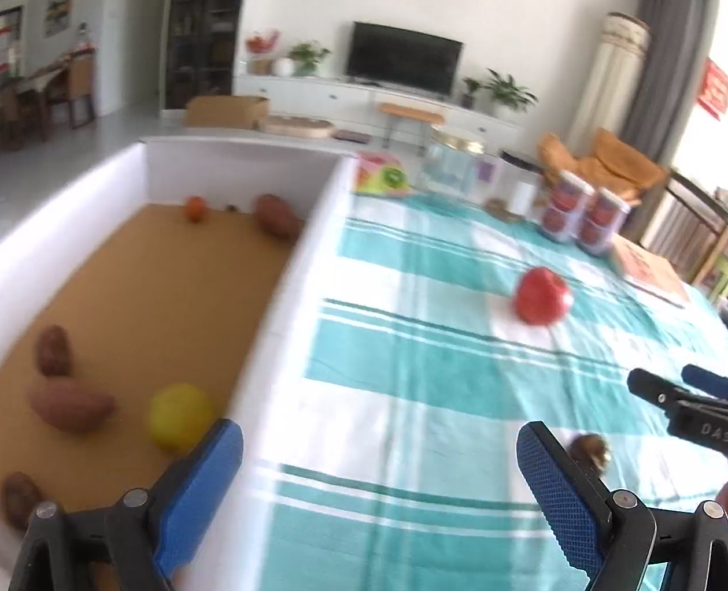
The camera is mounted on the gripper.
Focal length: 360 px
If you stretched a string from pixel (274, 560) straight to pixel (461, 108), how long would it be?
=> Best guess: 9.5 ft.
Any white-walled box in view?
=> yes
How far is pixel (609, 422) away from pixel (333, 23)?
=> Just about 10.1 ft.
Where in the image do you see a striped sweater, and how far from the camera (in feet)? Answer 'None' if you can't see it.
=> None
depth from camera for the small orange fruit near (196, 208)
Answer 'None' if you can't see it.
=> Roughly 1.3 ft.
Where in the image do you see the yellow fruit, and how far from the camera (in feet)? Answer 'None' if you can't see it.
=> (178, 415), 0.6 ft
